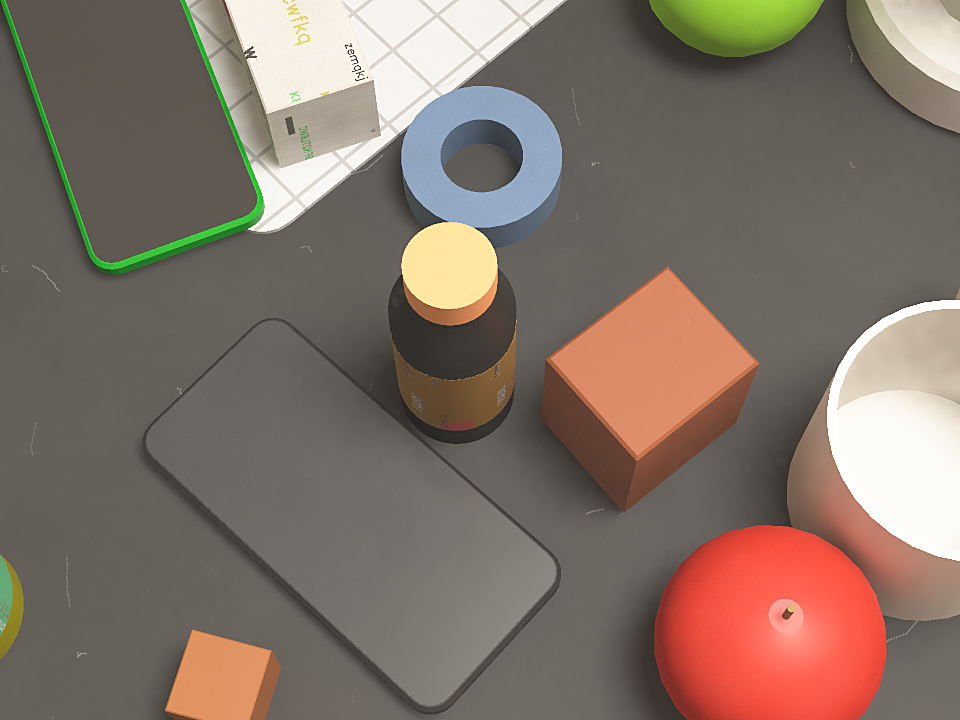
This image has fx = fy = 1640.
Input: Which of the two, the roll of tape or the bottle near x=453, y=334, is further from the camera?
Output: the roll of tape
Input: Does the phone near x=353, y=514 surpass 0.2 meters in width? Yes or no?
Output: no
Input: Give the true size of the phone near x=353, y=514 along its longest axis. Use m.
Output: around 0.152 meters
